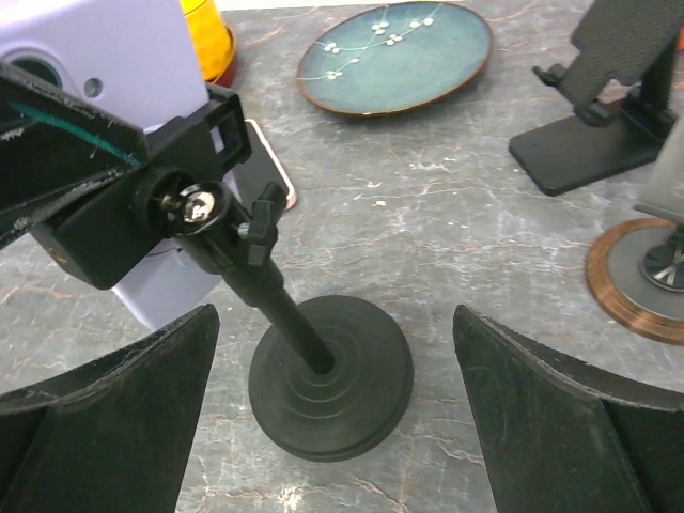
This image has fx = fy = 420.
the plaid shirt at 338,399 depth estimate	Not found.
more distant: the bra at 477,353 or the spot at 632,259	Not found.
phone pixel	102,48
